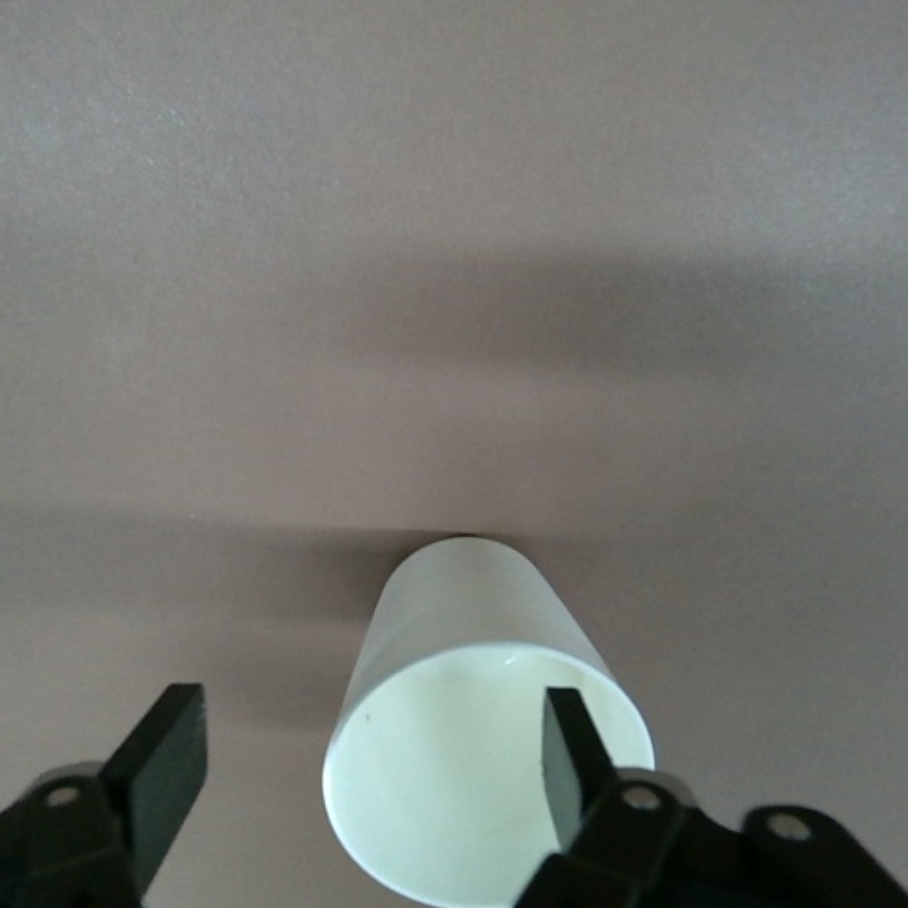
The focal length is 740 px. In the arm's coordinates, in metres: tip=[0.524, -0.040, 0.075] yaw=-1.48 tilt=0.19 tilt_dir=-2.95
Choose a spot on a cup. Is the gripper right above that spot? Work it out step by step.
Cup: at (436, 799)
Where the gripper would land: (379, 616)
Offset right in the picture: about 0.015 m
Offset up in the picture: about -0.041 m
Picture right, in the arm's axes = (cos(yaw), sin(yaw)) = (cos(-1.48), sin(-1.48)) = (0.091, -0.996)
Picture up, in the arm's axes = (-sin(yaw), cos(yaw)) = (0.996, 0.091)
Move = offset right * picture right + offset up * picture up = 0.015 * (0.091, -0.996) + (-0.041) * (0.996, 0.091) = (-0.039, -0.019) m
New position = tip + move = (0.524, -0.040) + (-0.039, -0.019) = (0.485, -0.059) m
Length of the move = sqrt((-0.039)^2 + (-0.019)^2) = 0.043 m
Lined up (within 0.02 m)? 0.043 >= 0.02, so no
